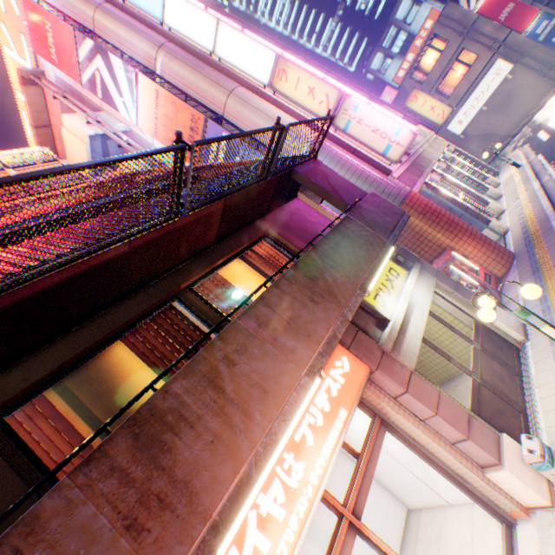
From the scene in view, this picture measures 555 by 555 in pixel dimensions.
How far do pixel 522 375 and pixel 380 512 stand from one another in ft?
15.1

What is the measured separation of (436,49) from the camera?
26.8 metres

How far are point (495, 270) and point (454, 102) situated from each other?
1023 inches

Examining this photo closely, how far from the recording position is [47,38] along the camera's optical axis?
15.5 m

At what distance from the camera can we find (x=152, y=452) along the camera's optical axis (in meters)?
2.32

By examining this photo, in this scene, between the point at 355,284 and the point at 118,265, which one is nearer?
the point at 118,265

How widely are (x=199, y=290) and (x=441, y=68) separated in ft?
112

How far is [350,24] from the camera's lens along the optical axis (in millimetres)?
50625

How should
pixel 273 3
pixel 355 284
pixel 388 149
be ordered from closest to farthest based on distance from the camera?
pixel 355 284, pixel 388 149, pixel 273 3

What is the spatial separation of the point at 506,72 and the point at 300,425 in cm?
3516

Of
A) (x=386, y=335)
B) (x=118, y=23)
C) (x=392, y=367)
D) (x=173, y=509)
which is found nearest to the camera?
(x=173, y=509)

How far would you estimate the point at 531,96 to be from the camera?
971 inches

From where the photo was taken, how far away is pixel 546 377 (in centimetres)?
586

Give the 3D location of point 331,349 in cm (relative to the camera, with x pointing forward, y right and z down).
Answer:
(368, 72, 95)

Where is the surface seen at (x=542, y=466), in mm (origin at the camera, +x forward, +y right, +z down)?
(4332, 4136, 2944)

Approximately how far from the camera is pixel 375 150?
12.0 m

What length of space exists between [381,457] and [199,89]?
15822 mm

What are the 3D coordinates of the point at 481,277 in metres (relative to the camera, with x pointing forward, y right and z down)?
(9.83, 7.23, 0.02)

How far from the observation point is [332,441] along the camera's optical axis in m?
3.88

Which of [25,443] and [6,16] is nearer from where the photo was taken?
[25,443]

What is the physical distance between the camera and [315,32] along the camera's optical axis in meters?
54.0

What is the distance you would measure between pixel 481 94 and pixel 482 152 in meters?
5.17

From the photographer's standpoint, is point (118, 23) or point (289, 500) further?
point (118, 23)
